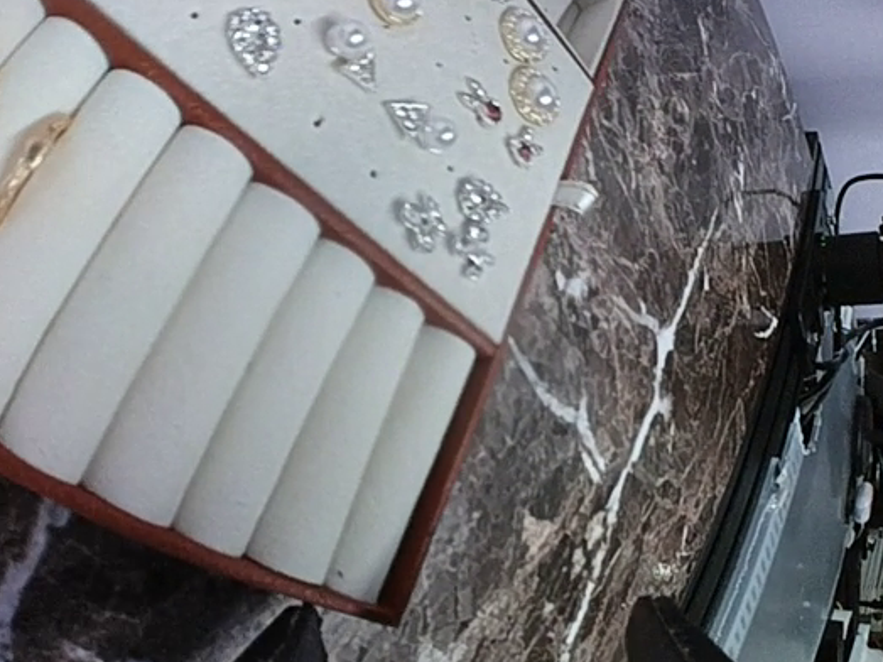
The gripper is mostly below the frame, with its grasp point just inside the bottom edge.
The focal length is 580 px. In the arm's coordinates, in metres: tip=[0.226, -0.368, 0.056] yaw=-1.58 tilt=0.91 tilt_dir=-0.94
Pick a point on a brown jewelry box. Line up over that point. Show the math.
Brown jewelry box: pixel (61, 0)
Where the gripper would land: (479, 631)
Error right in the picture ≈ -0.070 m
Error up in the picture ≈ 0.101 m
Picture right, in the arm's axes = (cos(yaw), sin(yaw)) = (cos(-1.58), sin(-1.58)) = (-0.009, -1.000)
Picture up, in the arm's axes = (-sin(yaw), cos(yaw)) = (1.000, -0.009)
Move = error right × picture right + error up × picture up = -0.070 × (-0.009, -1.000) + 0.101 × (1.000, -0.009) = (0.102, 0.069) m
Goal = tip + move = (0.226, -0.368) + (0.102, 0.069) = (0.328, -0.299) m
Distance to move = √(0.102² + 0.069²) = 0.123 m
Lined up before the move (within 0.02 m)? 0.123 ≥ 0.02, so no
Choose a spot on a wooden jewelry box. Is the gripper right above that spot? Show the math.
Wooden jewelry box: pixel (222, 338)
Where the gripper would land: (479, 631)
Error right in the picture ≈ -0.036 m
Error up in the picture ≈ 0.052 m
Picture right, in the arm's axes = (cos(yaw), sin(yaw)) = (cos(-1.58), sin(-1.58)) = (-0.009, -1.000)
Picture up, in the arm's axes = (-sin(yaw), cos(yaw)) = (1.000, -0.009)
Move = error right × picture right + error up × picture up = -0.036 × (-0.009, -1.000) + 0.052 × (1.000, -0.009) = (0.052, 0.036) m
Goal = tip + move = (0.226, -0.368) + (0.052, 0.036) = (0.278, -0.332) m
Distance to move = √(0.052² + 0.036²) = 0.063 m
Lined up (within 0.02 m)? 0.063 ≥ 0.02, so no
